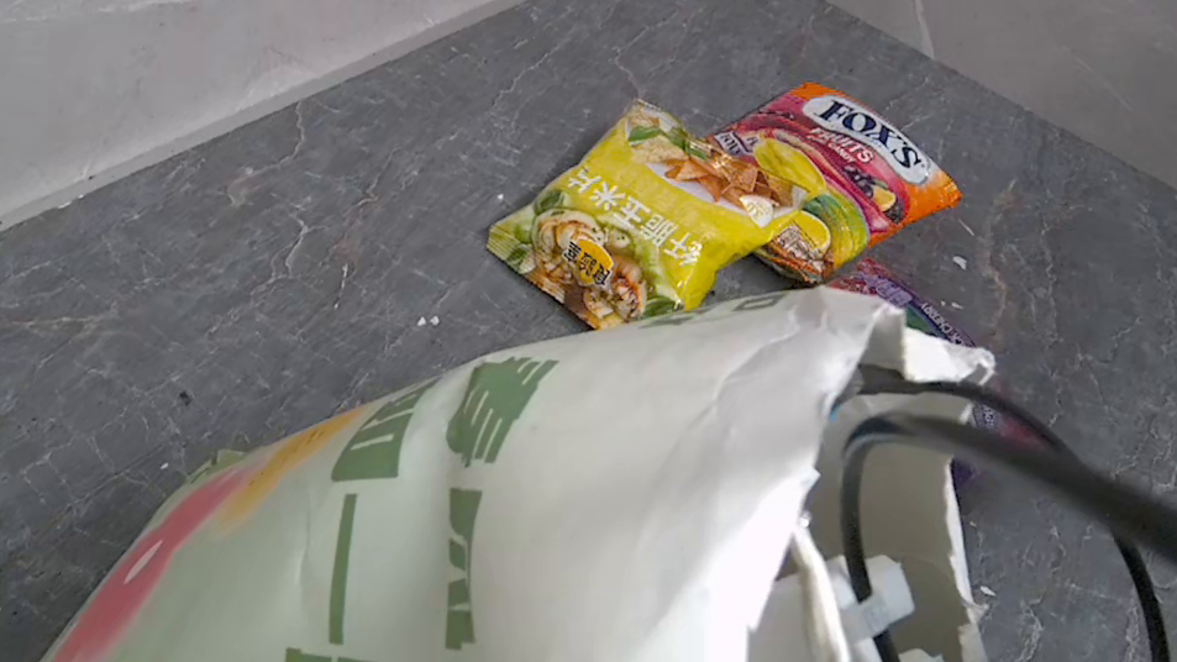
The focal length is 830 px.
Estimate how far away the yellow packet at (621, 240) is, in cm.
49.0
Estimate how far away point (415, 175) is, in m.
0.54
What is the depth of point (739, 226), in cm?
46.0
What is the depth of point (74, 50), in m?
0.49
